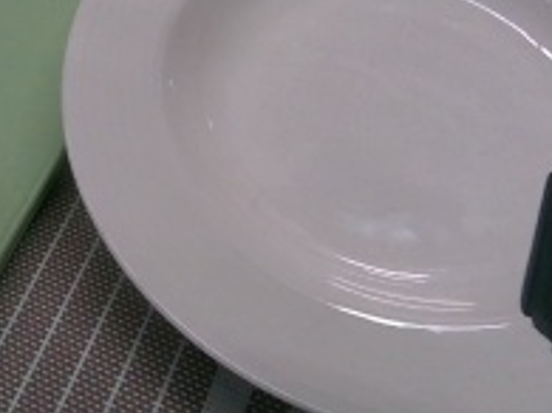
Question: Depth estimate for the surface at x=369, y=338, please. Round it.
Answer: 17 centimetres.

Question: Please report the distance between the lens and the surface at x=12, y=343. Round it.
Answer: 18 centimetres.

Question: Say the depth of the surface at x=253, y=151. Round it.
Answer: 20 centimetres.

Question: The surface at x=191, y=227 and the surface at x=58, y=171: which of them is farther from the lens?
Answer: The surface at x=58, y=171.

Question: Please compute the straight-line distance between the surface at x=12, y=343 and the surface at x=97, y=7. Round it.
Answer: 11 centimetres.

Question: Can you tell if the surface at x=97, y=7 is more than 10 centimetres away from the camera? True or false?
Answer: True.

